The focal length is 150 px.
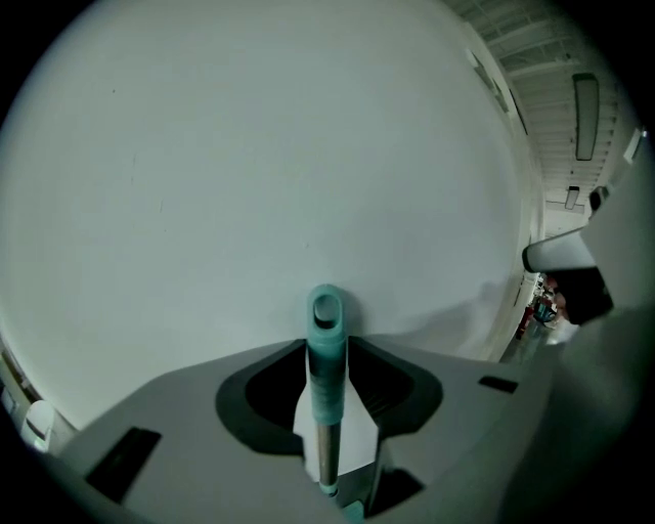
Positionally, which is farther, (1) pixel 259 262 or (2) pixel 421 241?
(2) pixel 421 241

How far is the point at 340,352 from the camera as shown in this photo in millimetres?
91

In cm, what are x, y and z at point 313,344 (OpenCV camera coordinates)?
(-0.9, 5.1, 8.9)

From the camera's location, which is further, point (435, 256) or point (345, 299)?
point (435, 256)

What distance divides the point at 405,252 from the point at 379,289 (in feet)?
0.108

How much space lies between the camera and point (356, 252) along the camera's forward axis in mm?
91

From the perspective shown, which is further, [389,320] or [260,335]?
[389,320]

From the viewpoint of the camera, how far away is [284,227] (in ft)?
0.244

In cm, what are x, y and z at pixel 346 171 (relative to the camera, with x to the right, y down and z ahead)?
(1.0, -5.1, 7.9)

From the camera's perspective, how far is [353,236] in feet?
0.289

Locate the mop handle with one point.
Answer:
(325,394)

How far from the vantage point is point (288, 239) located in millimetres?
76

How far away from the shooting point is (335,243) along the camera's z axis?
0.279ft

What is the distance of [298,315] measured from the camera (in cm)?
8.5

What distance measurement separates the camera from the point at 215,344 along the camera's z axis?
72 mm

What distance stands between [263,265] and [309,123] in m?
0.080

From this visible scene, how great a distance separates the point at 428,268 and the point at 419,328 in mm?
54

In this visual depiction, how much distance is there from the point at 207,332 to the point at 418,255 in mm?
148
